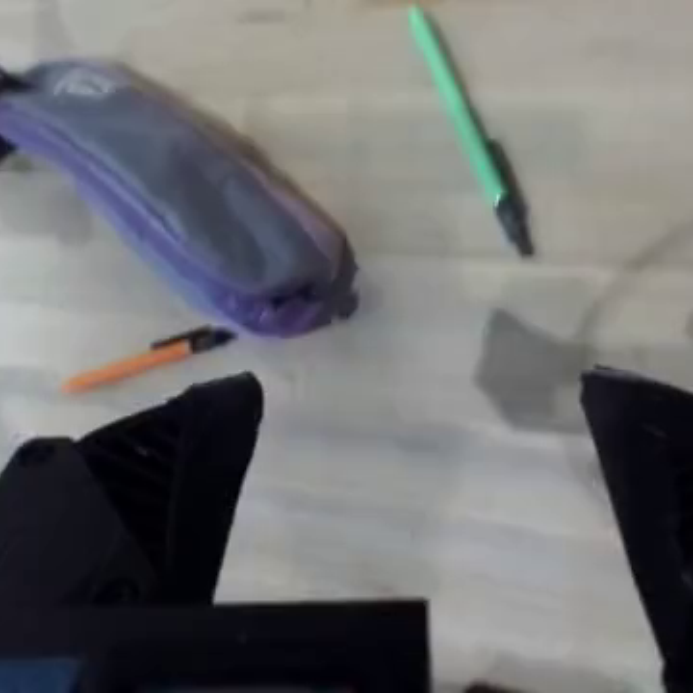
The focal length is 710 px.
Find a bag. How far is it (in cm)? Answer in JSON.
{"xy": [243, 247], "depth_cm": 34.8}
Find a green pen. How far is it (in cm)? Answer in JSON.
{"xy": [482, 151], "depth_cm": 35.6}
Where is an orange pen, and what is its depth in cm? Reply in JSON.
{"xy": [201, 339], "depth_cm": 43.1}
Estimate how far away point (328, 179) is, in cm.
39.6
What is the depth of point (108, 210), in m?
0.342
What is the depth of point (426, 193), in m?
0.377
